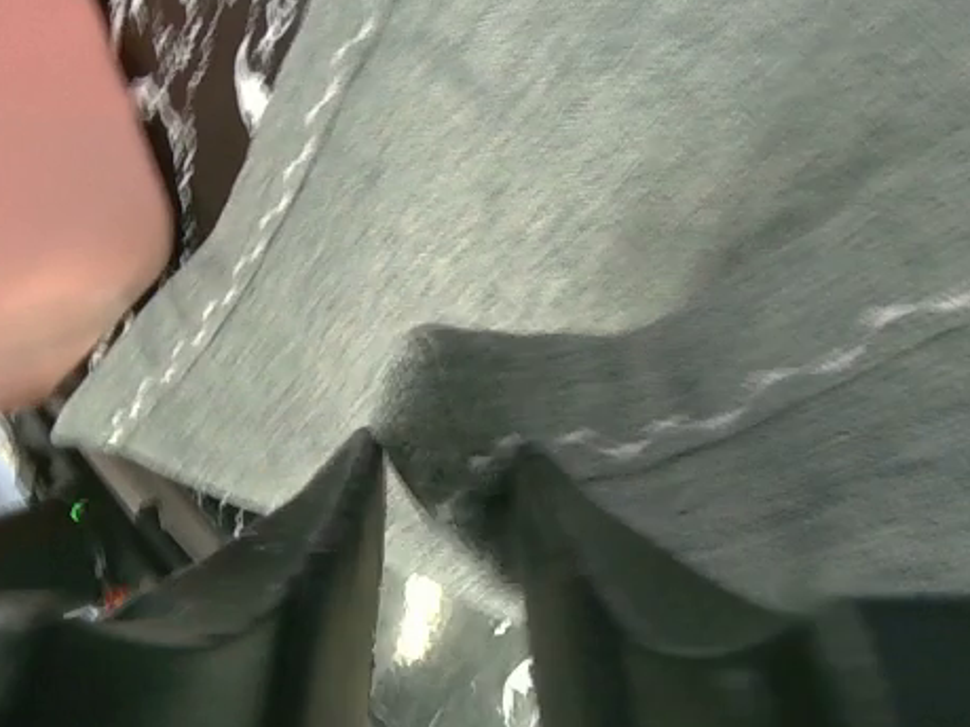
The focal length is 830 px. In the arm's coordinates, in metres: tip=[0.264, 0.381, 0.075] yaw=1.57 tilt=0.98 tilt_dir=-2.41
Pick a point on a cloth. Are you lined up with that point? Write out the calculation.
Cloth: pixel (681, 163)
Going straight down, the gripper lands at: (444, 454)
Error right in the image ≈ 0.012 m
Error up in the image ≈ 0.051 m
Image right, in the arm's axes = (cos(yaw), sin(yaw)) = (cos(1.57), sin(1.57)) = (0.001, 1.000)
Image up, in the arm's axes = (-sin(yaw), cos(yaw)) = (-1.000, 0.001)
Move = error right × image right + error up × image up = 0.012 × (0.001, 1.000) + 0.051 × (-1.000, 0.001) = (-0.051, 0.012) m
Target = tip + move = (0.264, 0.381) + (-0.051, 0.012) = (0.213, 0.393) m
Distance to move = √((-0.051)² + 0.012²) = 0.052 m
Lined up (within 0.02 m)? 0.052 ≥ 0.02, so no
